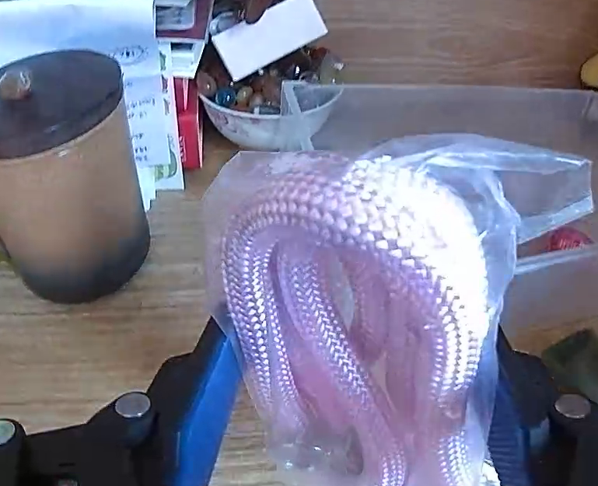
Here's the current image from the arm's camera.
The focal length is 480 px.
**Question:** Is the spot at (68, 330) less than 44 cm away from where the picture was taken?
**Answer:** Yes.

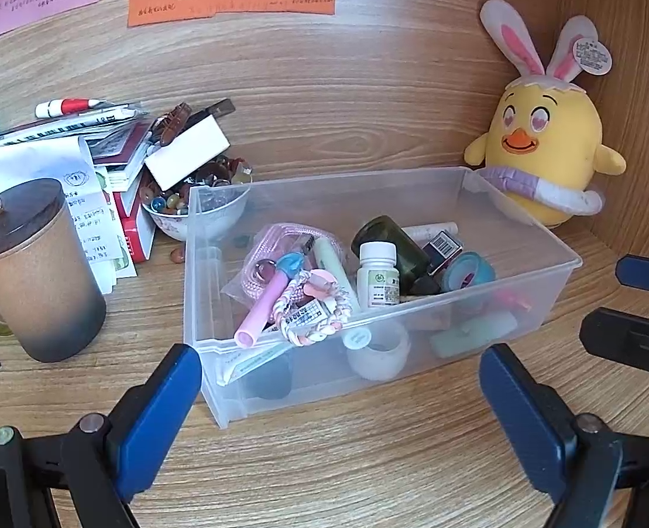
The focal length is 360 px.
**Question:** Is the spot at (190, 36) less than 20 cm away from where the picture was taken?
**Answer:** No.

